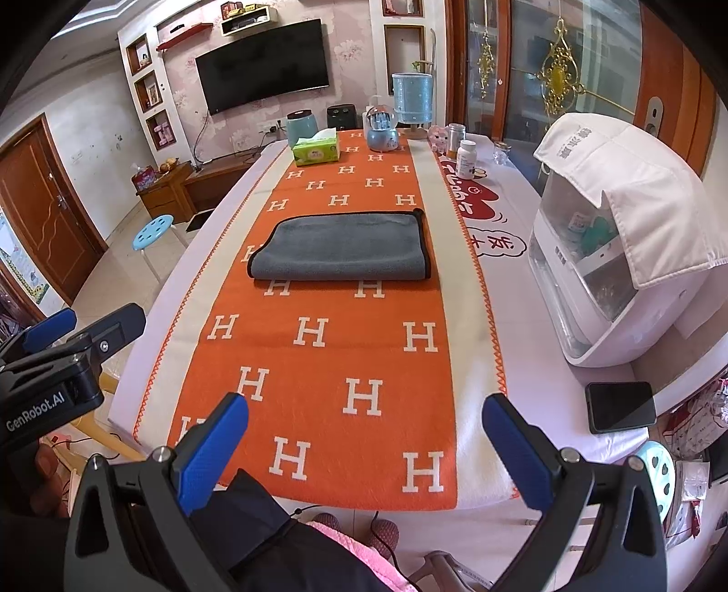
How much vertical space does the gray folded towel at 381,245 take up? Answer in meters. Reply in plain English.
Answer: Its top is 0.031 m up.
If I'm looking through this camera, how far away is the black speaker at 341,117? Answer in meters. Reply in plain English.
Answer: 1.720 m.
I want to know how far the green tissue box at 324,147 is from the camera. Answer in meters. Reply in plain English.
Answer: Its depth is about 0.702 m.
